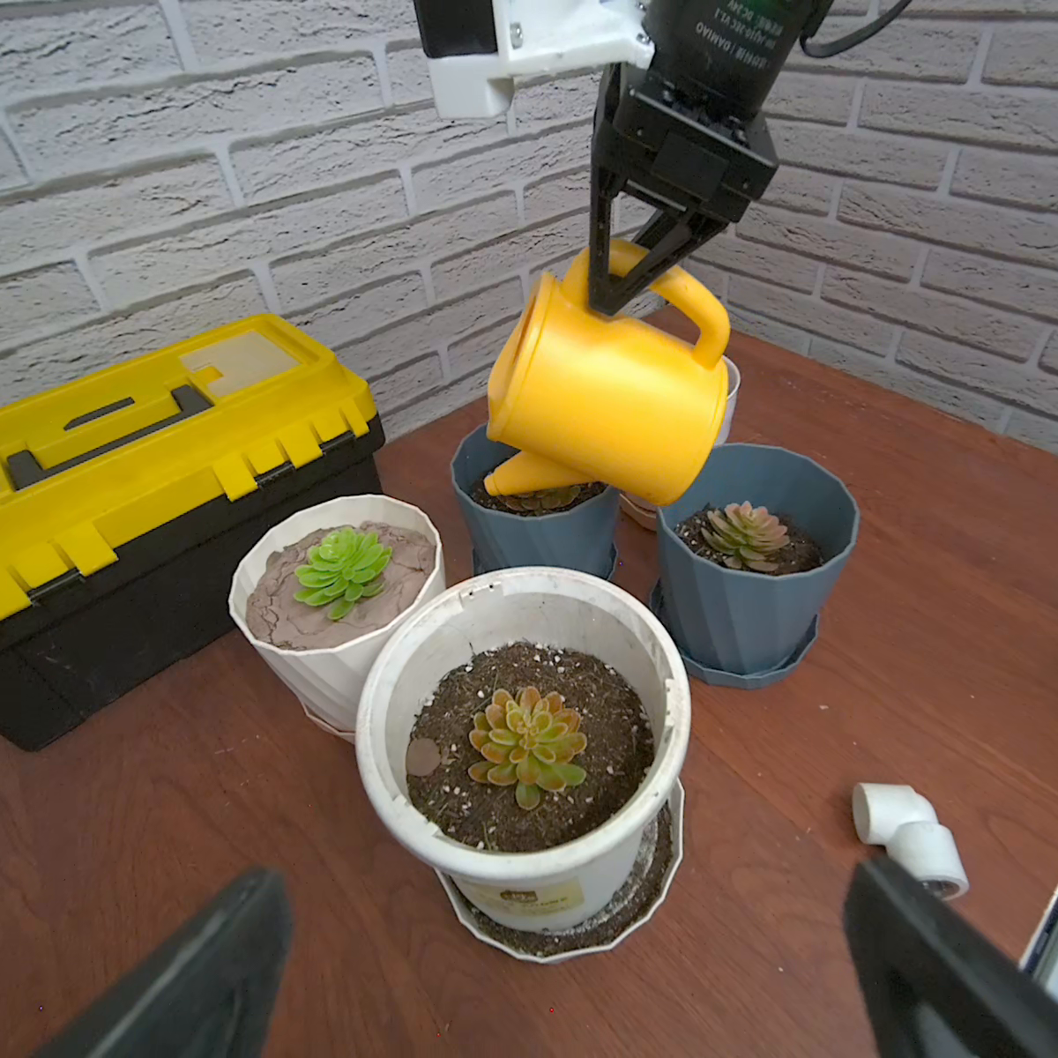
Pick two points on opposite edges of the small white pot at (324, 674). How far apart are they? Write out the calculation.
Actual size ≈ 14.3 cm
Edges: (279, 676), (388, 497)
Size in the image = sqrt((388 - 279)^2 + (676 - 497)^2) = 210 px
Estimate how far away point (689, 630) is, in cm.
44.7
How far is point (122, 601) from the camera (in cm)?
44.2
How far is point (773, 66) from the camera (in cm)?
23.0
